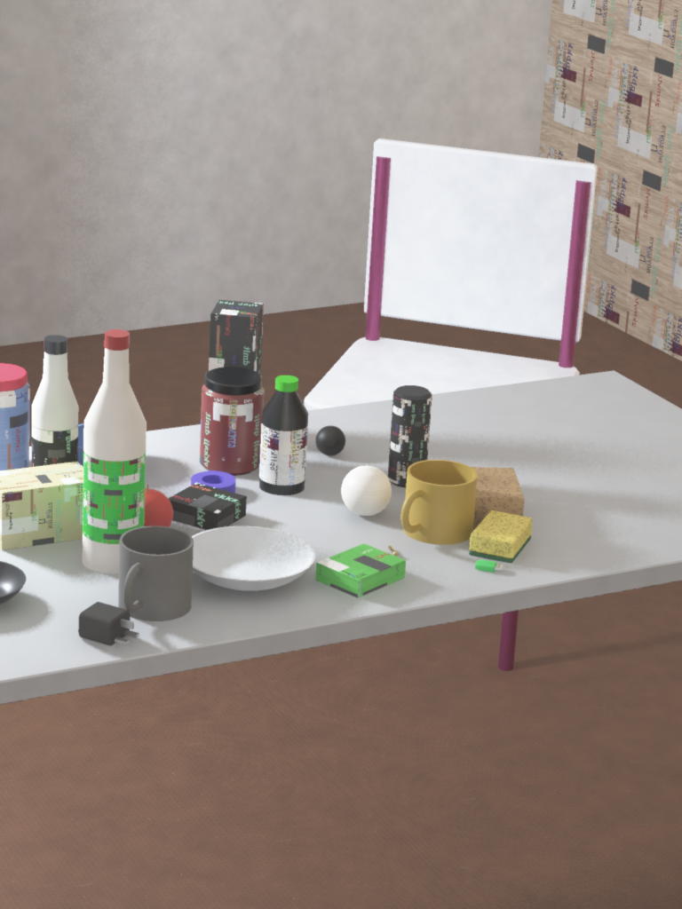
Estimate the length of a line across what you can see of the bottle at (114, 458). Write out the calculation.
Actual span ≈ 30.6 cm
Endpoints: (112, 573), (117, 330)
Span in the image = sqrt((117 - 112)^2 + (573 - 330)^2) = 243 px
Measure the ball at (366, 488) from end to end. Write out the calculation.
Actual span ≈ 6.4 cm
Endpoints: (366, 466), (366, 515)
Span in the image = 515 - 466 = 49 px
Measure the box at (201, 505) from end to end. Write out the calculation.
Actual span ≈ 9.8 cm
Endpoints: (170, 497), (242, 517)
Span in the image = sqrt((242 - 170)^2 + (517 - 497)^2) = 75 px
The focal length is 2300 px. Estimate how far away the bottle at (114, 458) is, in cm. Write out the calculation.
Depth = focal length * actual span / span in the image = 2300 * 30.6 / 243 = 289.6 cm
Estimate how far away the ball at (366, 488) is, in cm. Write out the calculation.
Depth = focal length * actual span / span in the image = 2300 * 6.4 / 49 = 300.4 cm
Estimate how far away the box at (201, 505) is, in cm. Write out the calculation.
Depth = focal length * actual span / span in the image = 2300 * 9.8 / 75 = 300.5 cm
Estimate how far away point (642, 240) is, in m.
5.937
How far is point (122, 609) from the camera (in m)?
2.677
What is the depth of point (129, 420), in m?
2.785
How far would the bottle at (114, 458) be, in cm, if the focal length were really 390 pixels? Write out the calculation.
Depth = focal length * actual span / span in the image = 390 * 30.6 / 243 = 49.1 cm
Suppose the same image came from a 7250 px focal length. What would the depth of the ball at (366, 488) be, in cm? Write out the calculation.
Depth = focal length * actual span / span in the image = 7250 * 6.4 / 49 = 946.9 cm
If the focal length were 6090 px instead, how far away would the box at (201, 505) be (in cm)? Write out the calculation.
Depth = focal length * actual span / span in the image = 6090 * 9.8 / 75 = 795.8 cm
